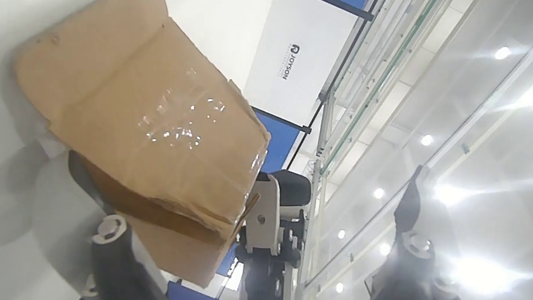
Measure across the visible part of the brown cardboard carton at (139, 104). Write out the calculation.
Actual span ≈ 10.4 cm
Edges: (72, 16), (235, 229)
Span in pixels = √((235 − 72)² + (229 − 16)²) = 268 px
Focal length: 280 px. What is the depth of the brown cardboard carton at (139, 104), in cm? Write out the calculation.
Distance = focal length × actual span ÷ span in pixels = 280 × 10.4 ÷ 268 = 10.9 cm
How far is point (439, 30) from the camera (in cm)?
522.2
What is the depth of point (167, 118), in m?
0.121
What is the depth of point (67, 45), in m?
0.090
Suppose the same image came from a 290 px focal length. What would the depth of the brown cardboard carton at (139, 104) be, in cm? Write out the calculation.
Distance = focal length × actual span ÷ span in pixels = 290 × 10.4 ÷ 268 = 11.3 cm
